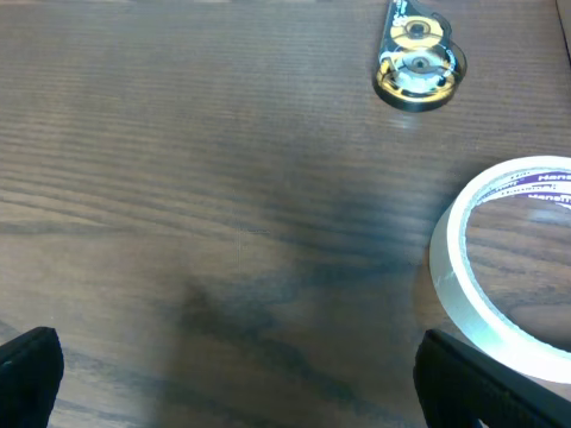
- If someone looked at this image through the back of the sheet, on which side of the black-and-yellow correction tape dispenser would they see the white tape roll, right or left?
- left
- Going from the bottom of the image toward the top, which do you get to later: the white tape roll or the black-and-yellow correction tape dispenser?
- the black-and-yellow correction tape dispenser
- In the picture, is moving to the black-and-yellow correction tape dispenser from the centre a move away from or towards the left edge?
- away from
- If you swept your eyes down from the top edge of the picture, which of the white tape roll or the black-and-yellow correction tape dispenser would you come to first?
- the black-and-yellow correction tape dispenser
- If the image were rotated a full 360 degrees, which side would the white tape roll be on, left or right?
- right
